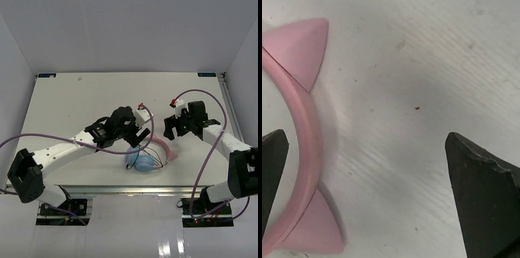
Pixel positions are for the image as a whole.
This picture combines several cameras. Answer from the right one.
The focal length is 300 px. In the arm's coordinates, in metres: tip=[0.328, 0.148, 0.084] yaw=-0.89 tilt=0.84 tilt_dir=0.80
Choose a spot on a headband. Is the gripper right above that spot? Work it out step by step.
Headband: at (304, 121)
Where the gripper would land: (381, 124)
Offset right in the picture: about -0.050 m
Offset up in the picture: about 0.003 m
Picture right, in the arm's axes = (cos(yaw), sin(yaw)) = (cos(-0.89), sin(-0.89)) = (0.629, -0.777)
Picture up, in the arm's axes = (-sin(yaw), cos(yaw)) = (0.777, 0.629)
Move = offset right * picture right + offset up * picture up = -0.050 * (0.629, -0.777) + 0.003 * (0.777, 0.629) = (-0.029, 0.041) m
New position = tip + move = (0.328, 0.148) + (-0.029, 0.041) = (0.299, 0.189) m
Distance to move = sqrt((-0.029)^2 + 0.041^2) = 0.050 m
Lined up (within 0.02 m)? 0.050 >= 0.02, so no
